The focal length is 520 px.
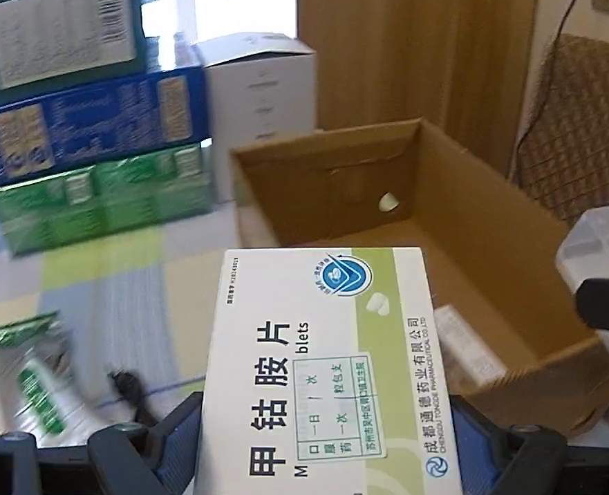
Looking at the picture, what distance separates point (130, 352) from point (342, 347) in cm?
35.2

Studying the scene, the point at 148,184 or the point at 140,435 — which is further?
the point at 148,184

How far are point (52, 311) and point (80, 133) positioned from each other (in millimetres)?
199

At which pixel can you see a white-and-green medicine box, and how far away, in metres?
[325,390], 0.136 metres

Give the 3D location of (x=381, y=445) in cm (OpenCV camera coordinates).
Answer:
(1.9, 5.0, 12.4)

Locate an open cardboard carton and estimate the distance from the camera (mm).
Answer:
(478, 225), 477 mm

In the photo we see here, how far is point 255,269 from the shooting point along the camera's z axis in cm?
16.8

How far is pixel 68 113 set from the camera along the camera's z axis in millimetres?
504

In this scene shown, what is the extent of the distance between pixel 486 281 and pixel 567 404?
19.7cm

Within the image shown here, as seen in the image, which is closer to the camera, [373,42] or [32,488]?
[32,488]

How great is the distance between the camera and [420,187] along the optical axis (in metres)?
0.57

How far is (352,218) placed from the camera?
57.3cm

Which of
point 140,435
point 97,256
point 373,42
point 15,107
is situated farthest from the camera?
point 373,42

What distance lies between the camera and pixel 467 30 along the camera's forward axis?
0.85m

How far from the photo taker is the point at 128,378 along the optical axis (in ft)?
1.33

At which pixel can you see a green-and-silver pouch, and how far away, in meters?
[35, 377], 0.348 meters

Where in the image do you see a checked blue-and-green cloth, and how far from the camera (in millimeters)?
(111, 280), 530 millimeters

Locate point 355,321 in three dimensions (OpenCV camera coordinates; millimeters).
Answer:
(15, 22, 152)

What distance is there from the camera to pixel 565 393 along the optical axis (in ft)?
0.94

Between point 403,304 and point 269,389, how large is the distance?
0.05 metres

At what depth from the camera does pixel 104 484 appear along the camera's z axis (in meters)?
0.07

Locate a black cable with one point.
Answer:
(128,390)
